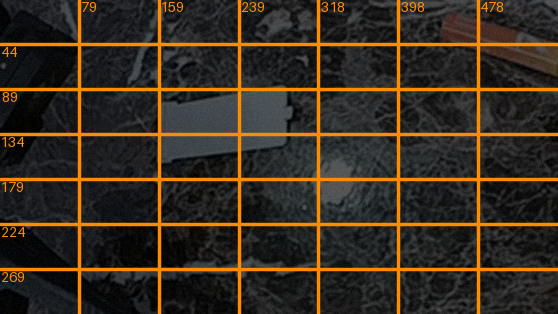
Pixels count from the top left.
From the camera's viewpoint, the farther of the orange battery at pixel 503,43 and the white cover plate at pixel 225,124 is the white cover plate.
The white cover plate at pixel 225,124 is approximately 2.5 cm in width.
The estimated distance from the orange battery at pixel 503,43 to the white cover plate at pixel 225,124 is 11.3 cm.
